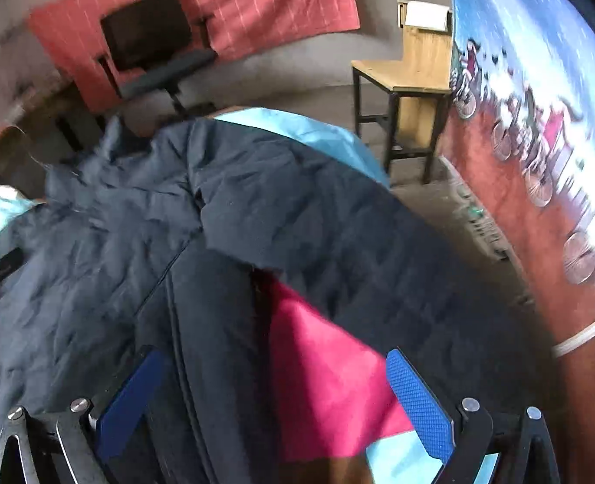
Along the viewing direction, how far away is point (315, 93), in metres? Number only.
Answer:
1.64
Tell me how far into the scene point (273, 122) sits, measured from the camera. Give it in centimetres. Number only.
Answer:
40
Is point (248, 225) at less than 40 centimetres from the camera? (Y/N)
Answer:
Y.
